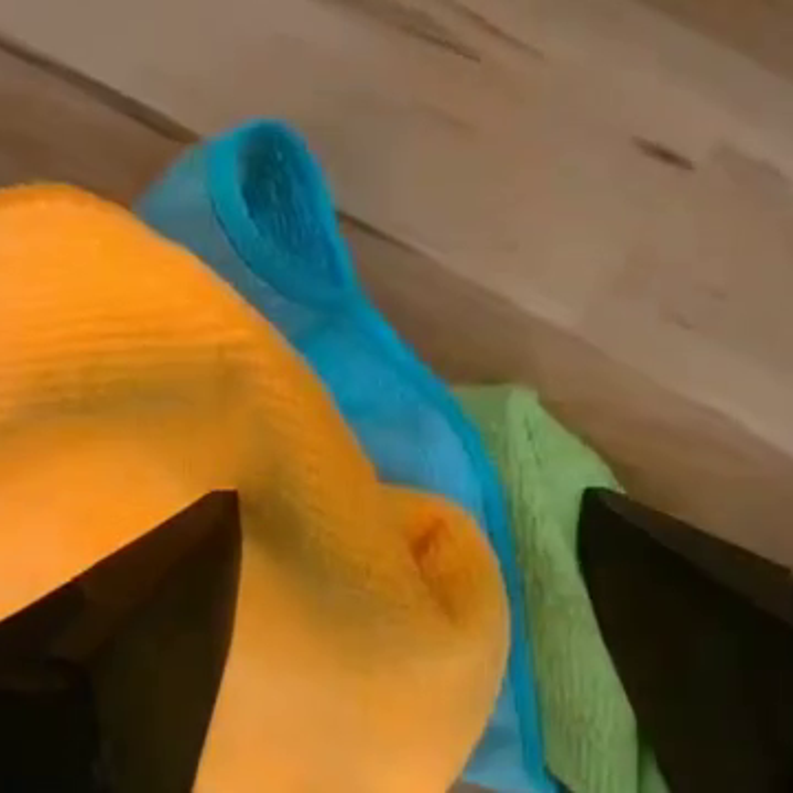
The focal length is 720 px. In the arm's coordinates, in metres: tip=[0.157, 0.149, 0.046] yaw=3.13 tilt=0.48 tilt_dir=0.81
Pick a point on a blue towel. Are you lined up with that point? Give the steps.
Blue towel: pixel (360, 353)
Going straight down, the gripper lands at: (423, 521)
Gap right in the picture: about -0.021 m
Gap up in the picture: about 0.006 m
Picture right, in the arm's axes = (cos(yaw), sin(yaw)) = (cos(3.13), sin(3.13)) = (-1.000, 0.012)
Picture up, in the arm's axes = (-sin(yaw), cos(yaw)) = (-0.012, -1.000)
Move = gap right * picture right + gap up * picture up = -0.021 * (-1.000, 0.012) + 0.006 * (-0.012, -1.000) = (0.021, -0.006) m
Target = tip + move = (0.157, 0.149) + (0.021, -0.006) = (0.178, 0.143) m
Distance to move = sqrt(0.021^2 + (-0.006)^2) = 0.022 m
Lined up (within 0.02 m)? 0.022 >= 0.02, so no
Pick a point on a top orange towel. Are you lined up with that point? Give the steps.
Top orange towel: pixel (53, 397)
Going straight down, the gripper lands at: (423, 521)
Gap right in the picture: about -0.048 m
Gap up in the picture: about 0.023 m
Picture right, in the arm's axes = (cos(yaw), sin(yaw)) = (cos(3.13), sin(3.13)) = (-1.000, 0.012)
Picture up, in the arm's axes = (-sin(yaw), cos(yaw)) = (-0.012, -1.000)
Move = gap right * picture right + gap up * picture up = -0.048 * (-1.000, 0.012) + 0.023 * (-0.012, -1.000) = (0.048, -0.024) m
Target = tip + move = (0.157, 0.149) + (0.048, -0.024) = (0.205, 0.125) m
Distance to move = sqrt(0.048^2 + (-0.024)^2) = 0.054 m
Lined up (within 0.02 m)? 0.054 >= 0.02, so no
